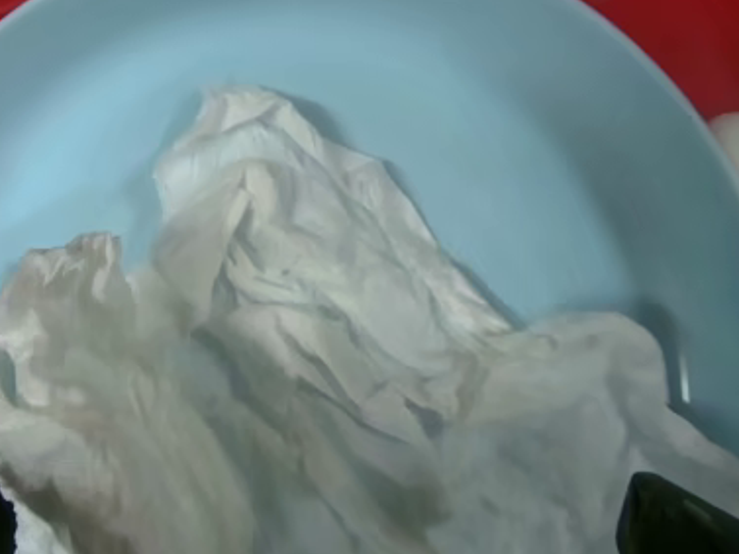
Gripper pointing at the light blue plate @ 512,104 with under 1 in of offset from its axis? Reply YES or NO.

NO

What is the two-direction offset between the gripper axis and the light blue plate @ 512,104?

You'd move 4.3 cm to the right and 4.6 cm up.

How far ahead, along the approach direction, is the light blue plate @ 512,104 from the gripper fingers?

Roughly 6.8 cm ahead of the tips.

